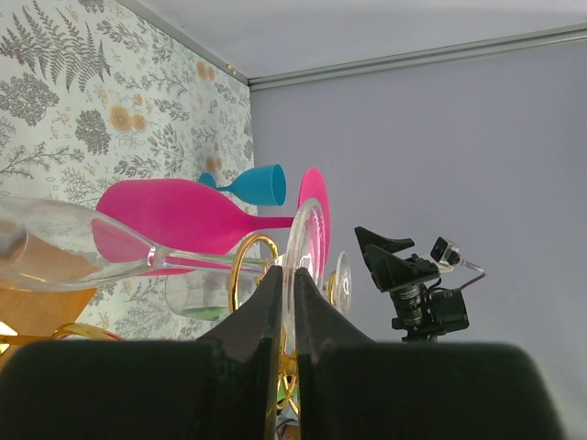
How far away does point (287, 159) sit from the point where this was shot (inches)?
The camera is 41.8 in from point (287, 159).
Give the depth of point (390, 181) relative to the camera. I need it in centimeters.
Approximately 98.2 cm.
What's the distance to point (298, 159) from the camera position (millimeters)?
Estimated at 1052 mm.
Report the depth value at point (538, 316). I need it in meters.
I'd say 0.901 m.
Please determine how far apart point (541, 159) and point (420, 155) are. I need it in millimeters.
Around 285 mm, point to point.
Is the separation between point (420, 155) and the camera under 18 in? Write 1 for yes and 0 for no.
0
